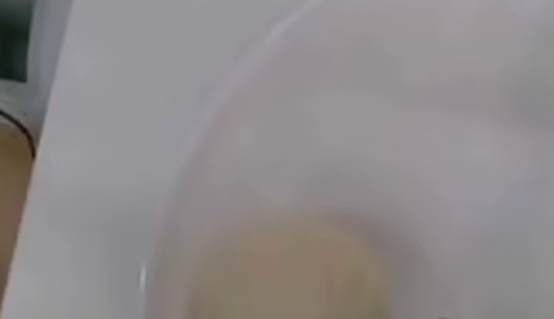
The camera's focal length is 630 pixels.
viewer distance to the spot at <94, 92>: 27.5 centimeters
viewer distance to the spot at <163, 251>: 24.5 centimeters
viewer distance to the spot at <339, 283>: 24.3 centimeters
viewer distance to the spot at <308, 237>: 24.3 centimeters
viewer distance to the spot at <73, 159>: 27.2 centimeters
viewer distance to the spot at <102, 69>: 27.6 centimeters
